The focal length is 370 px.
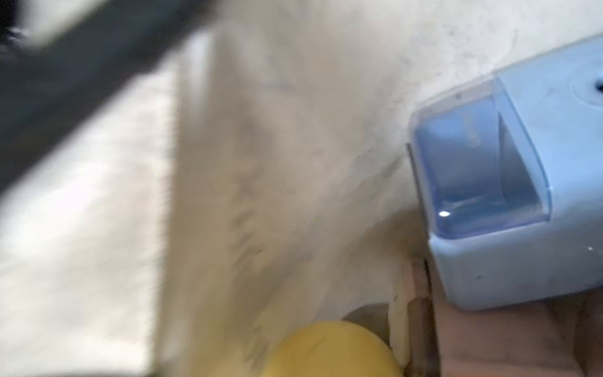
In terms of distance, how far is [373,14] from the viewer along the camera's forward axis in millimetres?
99

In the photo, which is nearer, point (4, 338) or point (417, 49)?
point (4, 338)

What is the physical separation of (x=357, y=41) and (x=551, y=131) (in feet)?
0.178

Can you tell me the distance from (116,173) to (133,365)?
39mm

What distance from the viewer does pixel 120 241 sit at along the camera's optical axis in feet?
0.260

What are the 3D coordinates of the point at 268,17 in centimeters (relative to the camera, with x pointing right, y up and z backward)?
(-0.7, 3.5, -9.0)

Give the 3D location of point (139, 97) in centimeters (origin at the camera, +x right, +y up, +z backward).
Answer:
(-3.2, 1.6, -7.9)

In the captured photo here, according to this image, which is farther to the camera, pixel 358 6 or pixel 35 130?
pixel 358 6

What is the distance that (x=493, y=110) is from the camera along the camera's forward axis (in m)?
0.101

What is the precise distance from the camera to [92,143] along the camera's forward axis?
0.255ft

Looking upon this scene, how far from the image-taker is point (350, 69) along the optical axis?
4.12 inches

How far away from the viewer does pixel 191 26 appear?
8.1 cm

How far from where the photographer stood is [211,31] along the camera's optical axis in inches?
3.32

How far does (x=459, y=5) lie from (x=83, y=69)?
0.088 m

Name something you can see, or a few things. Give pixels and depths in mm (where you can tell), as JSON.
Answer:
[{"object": "yellow pencil sharpener", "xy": [323, 372]}, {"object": "light blue sharpener", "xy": [581, 187], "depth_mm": 84}]

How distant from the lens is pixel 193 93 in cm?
8.3
